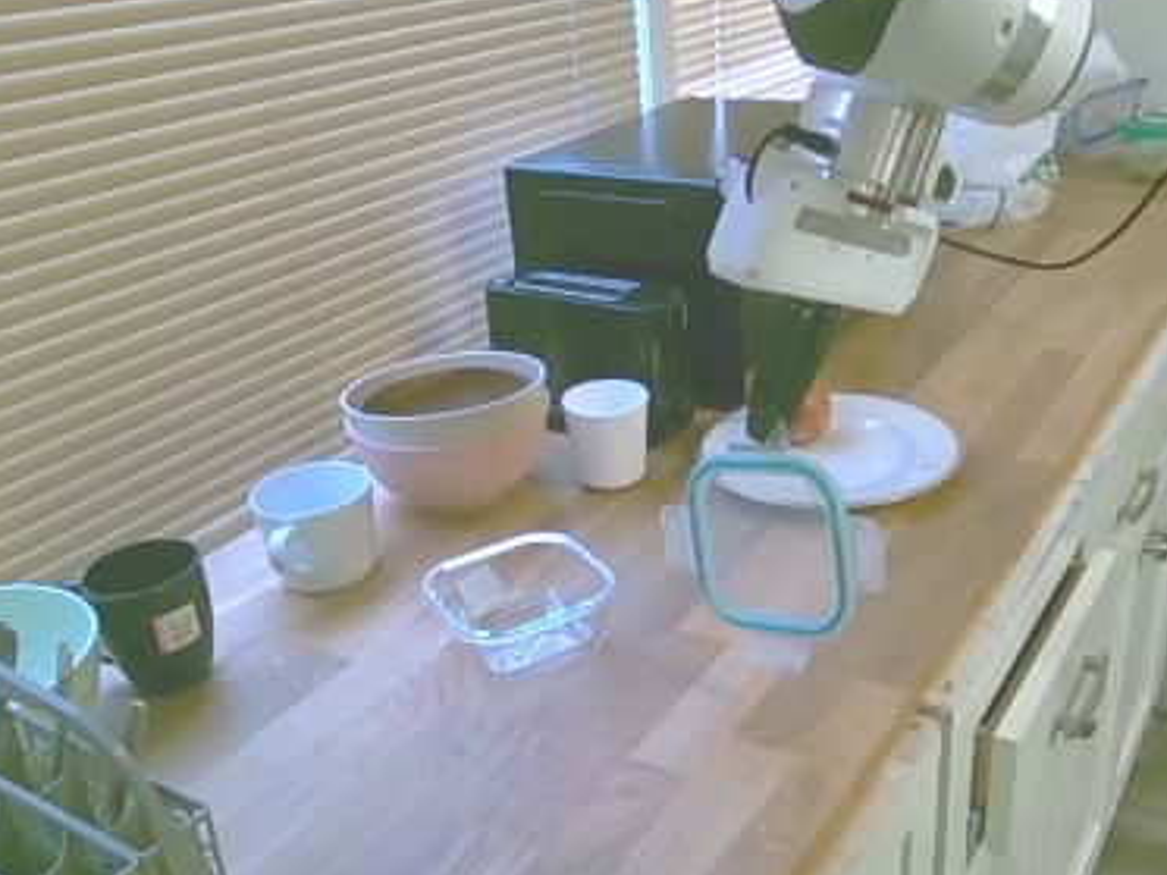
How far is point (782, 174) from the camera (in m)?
0.709
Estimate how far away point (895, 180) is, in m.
0.745
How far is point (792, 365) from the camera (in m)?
0.798
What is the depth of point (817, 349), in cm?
81.2
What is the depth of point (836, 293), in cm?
78.8
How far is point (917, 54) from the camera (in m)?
0.629
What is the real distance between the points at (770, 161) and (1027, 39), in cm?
15.2
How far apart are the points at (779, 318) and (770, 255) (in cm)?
7.9
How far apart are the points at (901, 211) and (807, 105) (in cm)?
9.4
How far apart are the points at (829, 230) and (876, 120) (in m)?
0.070
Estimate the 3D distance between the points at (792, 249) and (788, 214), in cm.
2.3
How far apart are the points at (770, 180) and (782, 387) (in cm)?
14.7
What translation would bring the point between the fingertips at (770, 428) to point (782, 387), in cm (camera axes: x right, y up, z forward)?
0.6, 2.5, -2.4
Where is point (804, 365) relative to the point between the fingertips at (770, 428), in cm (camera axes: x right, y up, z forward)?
2.1, 4.0, -2.0
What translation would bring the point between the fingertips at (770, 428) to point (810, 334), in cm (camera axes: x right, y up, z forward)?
2.4, 5.9, -3.0
